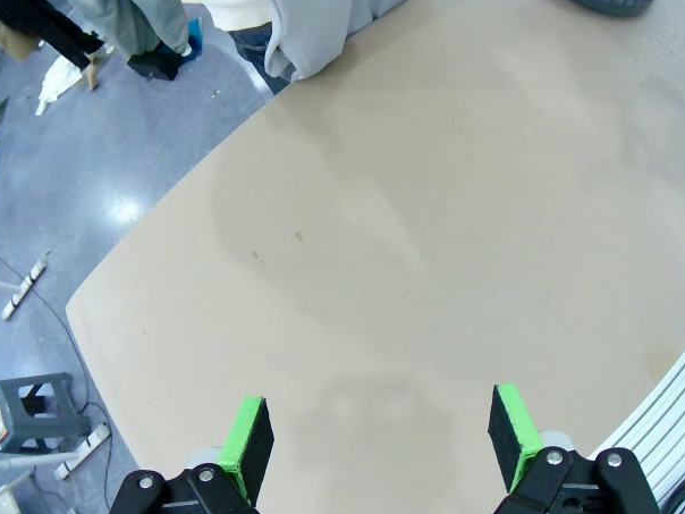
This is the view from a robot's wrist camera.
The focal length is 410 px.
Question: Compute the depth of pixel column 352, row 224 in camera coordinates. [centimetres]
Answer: Roughly 46.1 cm from the viewpoint.

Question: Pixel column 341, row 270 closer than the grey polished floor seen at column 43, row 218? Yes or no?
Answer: Yes

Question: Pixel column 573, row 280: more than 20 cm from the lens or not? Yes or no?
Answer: Yes

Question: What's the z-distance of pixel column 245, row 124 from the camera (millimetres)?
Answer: Close to 531 mm.

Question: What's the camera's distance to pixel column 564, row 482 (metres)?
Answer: The depth is 0.078 m.

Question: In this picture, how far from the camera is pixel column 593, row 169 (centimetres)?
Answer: Estimated at 40.7 cm.

